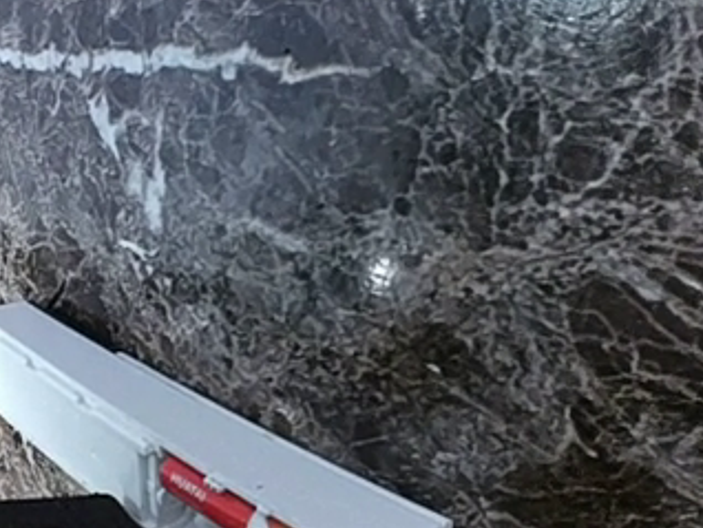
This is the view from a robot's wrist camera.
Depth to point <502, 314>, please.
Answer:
11.8 centimetres.
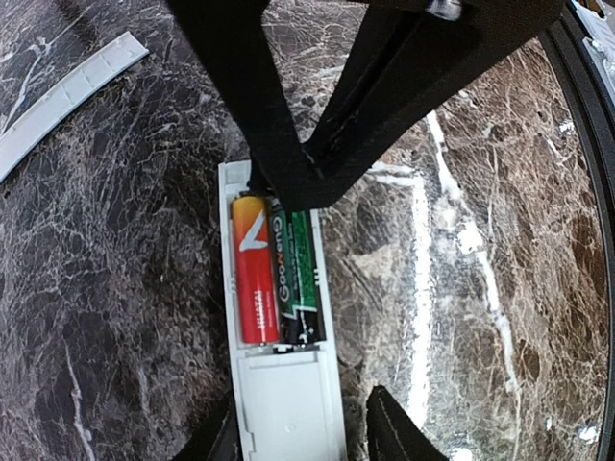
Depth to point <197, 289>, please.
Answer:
11.1 centimetres.
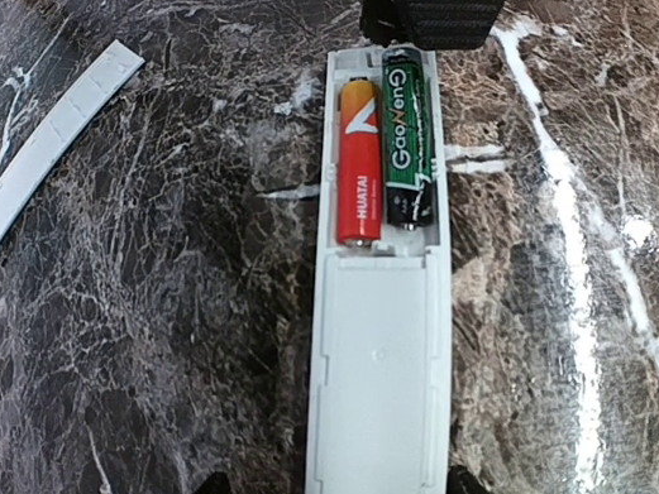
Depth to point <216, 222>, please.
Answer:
12.9 centimetres.
